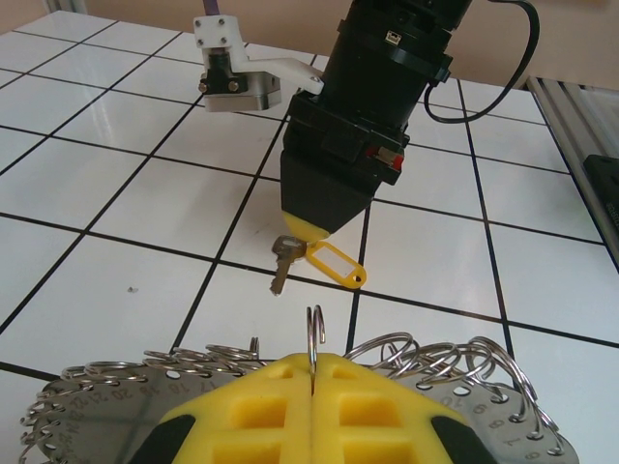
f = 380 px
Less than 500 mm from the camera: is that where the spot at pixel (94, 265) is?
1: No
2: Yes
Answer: 2
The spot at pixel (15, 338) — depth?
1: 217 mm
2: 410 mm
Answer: 1
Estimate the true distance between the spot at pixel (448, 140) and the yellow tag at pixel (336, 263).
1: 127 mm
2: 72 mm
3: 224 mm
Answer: 3
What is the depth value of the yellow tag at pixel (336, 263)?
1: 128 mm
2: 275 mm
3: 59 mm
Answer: 2
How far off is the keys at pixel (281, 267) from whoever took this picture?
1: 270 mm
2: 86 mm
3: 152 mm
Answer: 1
